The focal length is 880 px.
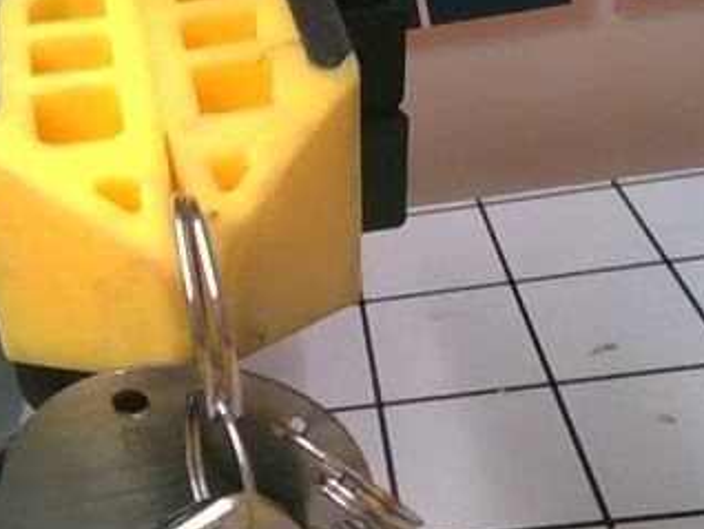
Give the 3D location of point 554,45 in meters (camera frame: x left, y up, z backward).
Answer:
(-0.152, 0.167, -0.709)

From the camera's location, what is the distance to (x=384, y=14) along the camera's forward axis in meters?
0.165

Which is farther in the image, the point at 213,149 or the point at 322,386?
the point at 322,386

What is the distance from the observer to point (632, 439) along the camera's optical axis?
1.591ft

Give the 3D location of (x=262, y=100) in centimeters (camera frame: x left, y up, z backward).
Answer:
(1.1, 2.0, -11.0)

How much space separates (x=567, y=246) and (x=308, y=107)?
0.551 m

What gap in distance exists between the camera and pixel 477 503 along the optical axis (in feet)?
1.499

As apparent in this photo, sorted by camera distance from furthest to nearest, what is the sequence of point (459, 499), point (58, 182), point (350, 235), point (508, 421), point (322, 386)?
point (322, 386), point (508, 421), point (459, 499), point (350, 235), point (58, 182)

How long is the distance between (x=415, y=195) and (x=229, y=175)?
2.115 feet

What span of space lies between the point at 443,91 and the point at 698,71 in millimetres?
195

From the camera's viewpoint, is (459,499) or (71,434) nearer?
(71,434)

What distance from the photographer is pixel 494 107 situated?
72.8 cm

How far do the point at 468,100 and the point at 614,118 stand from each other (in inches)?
4.65

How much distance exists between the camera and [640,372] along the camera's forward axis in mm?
525

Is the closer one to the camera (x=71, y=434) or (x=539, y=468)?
(x=71, y=434)

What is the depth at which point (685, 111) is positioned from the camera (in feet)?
2.445

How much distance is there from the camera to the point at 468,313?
584mm

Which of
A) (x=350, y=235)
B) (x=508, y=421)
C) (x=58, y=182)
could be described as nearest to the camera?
(x=58, y=182)

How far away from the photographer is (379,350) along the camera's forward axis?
560 mm

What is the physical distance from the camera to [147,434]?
0.315 ft

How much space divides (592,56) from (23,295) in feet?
2.209

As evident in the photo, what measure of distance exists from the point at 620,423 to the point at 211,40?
428 mm

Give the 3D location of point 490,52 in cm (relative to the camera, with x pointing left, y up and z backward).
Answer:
(-10.4, 16.3, -70.6)
